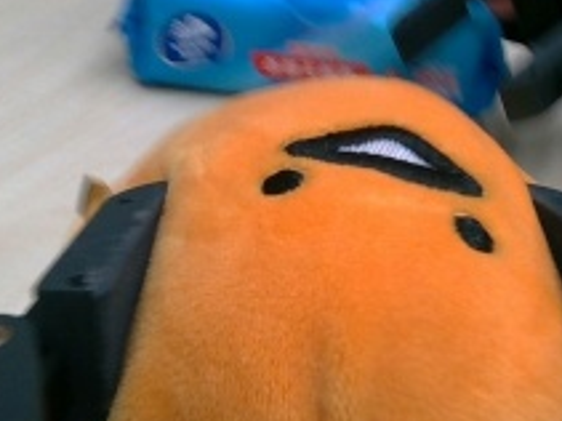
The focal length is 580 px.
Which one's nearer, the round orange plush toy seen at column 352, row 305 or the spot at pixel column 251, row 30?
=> round orange plush toy seen at column 352, row 305
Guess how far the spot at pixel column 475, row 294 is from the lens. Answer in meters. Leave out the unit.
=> 0.076
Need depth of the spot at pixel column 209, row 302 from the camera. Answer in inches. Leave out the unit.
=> 3.0
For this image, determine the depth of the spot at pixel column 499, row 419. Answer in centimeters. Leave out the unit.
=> 6.6
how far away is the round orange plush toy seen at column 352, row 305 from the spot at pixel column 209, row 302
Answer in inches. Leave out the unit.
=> 0.7
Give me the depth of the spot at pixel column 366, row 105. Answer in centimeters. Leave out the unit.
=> 10.2
